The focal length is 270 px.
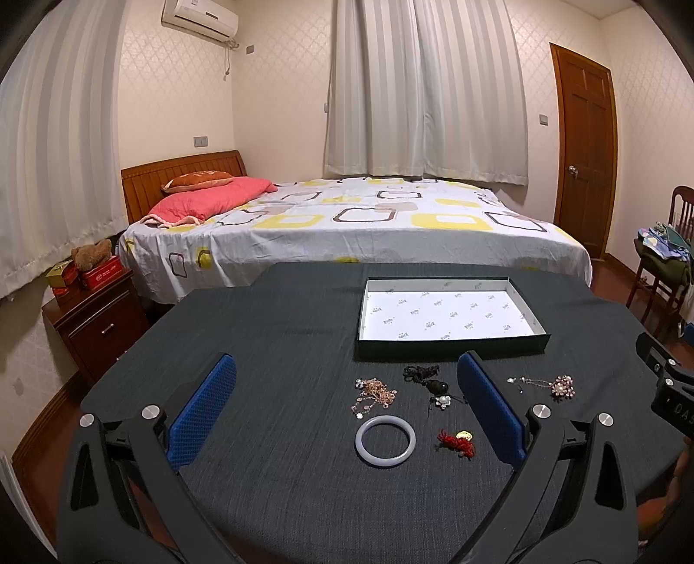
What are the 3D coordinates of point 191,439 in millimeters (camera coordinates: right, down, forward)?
(-51, 52, 65)

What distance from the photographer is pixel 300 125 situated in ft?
6.44

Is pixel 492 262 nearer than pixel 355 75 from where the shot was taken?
Yes

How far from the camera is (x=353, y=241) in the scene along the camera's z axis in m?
0.79

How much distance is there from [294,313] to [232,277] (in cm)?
49.9

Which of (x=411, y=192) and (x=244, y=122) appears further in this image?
(x=244, y=122)

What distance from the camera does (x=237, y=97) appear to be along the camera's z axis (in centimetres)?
189.2

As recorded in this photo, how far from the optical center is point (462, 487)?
0.20 meters

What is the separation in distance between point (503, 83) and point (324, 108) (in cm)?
149.1

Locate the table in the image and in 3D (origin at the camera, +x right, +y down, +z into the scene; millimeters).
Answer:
[269,330], at (-143, 92, 474)

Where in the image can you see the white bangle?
(385, 441)

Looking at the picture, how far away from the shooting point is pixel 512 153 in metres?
1.65

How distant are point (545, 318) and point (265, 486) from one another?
1.830 ft

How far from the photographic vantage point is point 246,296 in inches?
23.15

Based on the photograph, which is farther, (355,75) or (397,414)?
(355,75)

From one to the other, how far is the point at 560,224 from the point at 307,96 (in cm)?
249.2

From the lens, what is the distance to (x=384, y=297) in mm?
554

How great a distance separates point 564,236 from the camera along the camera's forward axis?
2.280 feet

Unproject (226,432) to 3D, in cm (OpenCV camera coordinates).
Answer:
(-15.4, 19.5, 27.7)
